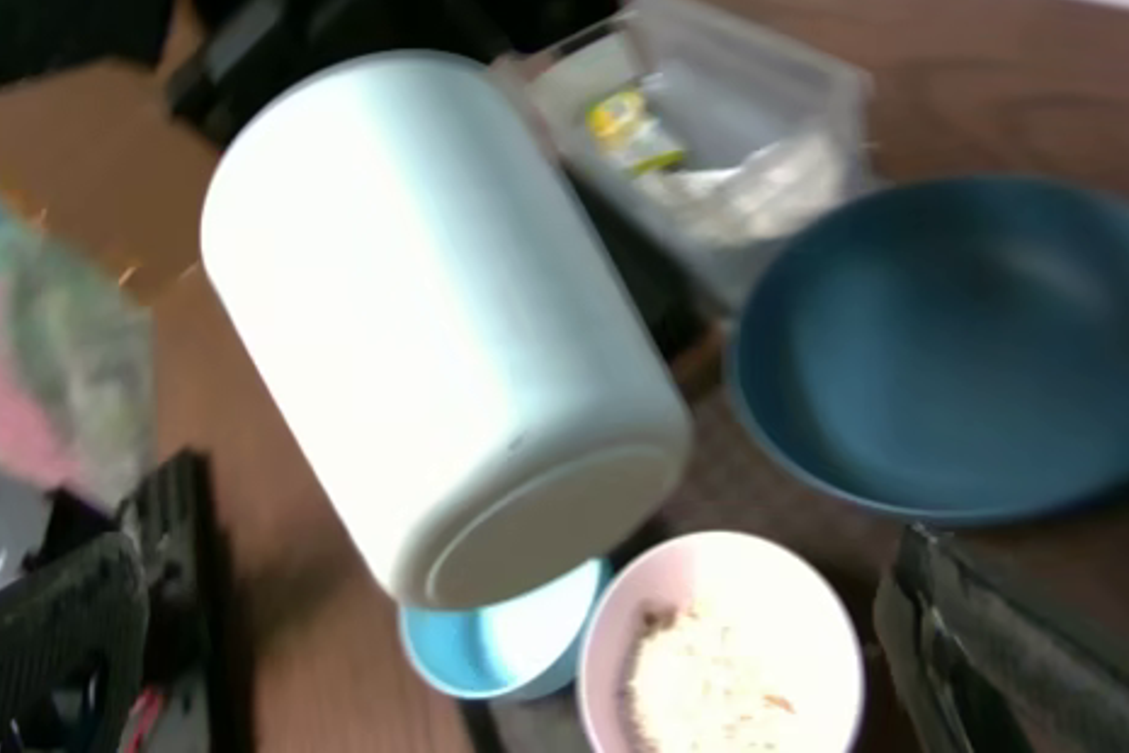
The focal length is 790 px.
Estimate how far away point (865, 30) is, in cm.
61.9
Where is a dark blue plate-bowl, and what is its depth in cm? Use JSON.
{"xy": [979, 348], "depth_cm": 40.4}
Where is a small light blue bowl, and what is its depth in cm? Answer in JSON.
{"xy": [494, 652], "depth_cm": 43.7}
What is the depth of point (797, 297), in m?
0.453
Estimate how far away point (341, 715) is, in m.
0.468
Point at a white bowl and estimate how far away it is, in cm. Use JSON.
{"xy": [719, 569], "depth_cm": 37.3}
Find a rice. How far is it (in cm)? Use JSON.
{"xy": [705, 705], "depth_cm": 35.0}
